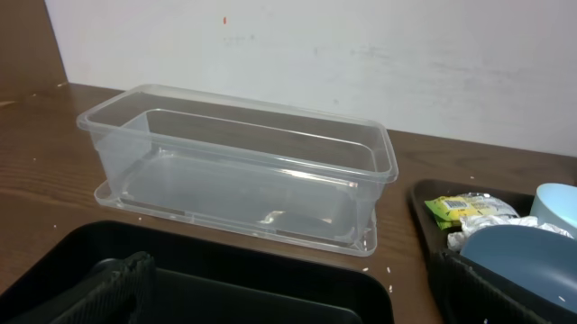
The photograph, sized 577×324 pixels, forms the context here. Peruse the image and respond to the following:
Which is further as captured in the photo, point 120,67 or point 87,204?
point 120,67

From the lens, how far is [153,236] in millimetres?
257

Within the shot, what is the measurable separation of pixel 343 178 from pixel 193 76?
45.2 centimetres

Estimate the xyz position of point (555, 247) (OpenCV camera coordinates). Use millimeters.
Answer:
(274, 87, 299)

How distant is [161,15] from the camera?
21.40 inches

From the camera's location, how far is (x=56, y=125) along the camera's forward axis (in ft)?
1.588

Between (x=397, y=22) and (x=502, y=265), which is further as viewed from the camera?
(x=397, y=22)

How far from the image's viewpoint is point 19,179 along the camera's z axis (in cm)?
36.2

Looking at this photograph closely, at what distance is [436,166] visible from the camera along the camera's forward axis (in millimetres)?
501

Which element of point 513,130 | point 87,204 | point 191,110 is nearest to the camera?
point 87,204

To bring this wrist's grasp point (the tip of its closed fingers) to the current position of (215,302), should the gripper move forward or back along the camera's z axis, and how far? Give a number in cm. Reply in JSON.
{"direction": "forward", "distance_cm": 15.5}

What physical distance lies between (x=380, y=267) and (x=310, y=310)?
3.71 inches

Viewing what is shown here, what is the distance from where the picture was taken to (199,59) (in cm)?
57.7

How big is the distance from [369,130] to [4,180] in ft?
1.490

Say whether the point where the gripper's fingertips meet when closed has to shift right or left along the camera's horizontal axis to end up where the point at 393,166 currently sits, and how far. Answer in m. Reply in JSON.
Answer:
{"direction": "right", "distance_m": 0.098}

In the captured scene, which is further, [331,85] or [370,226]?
[331,85]

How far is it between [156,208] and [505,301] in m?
0.341

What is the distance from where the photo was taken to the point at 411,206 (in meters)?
0.398

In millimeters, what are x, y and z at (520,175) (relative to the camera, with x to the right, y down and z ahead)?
(403, 21, 508)

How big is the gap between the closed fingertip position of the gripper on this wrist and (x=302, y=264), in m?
0.161

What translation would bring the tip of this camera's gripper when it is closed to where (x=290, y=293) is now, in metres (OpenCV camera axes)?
(0.001, 0.083, 0.165)

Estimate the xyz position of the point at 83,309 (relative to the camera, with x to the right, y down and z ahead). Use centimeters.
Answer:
(-4.7, 3.4, 6.6)

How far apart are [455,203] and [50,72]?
0.777 meters

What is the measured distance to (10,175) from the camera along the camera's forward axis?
1.203 feet

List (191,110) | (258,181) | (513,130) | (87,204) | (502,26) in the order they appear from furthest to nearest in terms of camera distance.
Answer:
(513,130)
(502,26)
(191,110)
(87,204)
(258,181)

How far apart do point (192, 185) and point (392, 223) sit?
24.4 cm

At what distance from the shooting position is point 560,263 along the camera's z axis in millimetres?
298
